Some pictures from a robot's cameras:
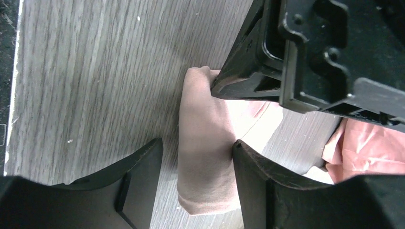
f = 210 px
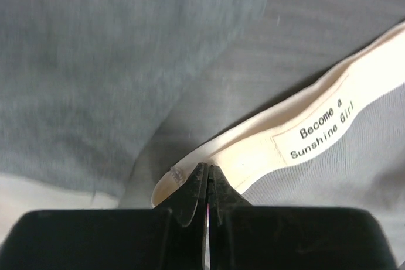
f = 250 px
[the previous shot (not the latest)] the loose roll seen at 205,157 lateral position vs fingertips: Right: 7 millimetres.
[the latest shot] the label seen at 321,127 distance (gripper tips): 75 millimetres.
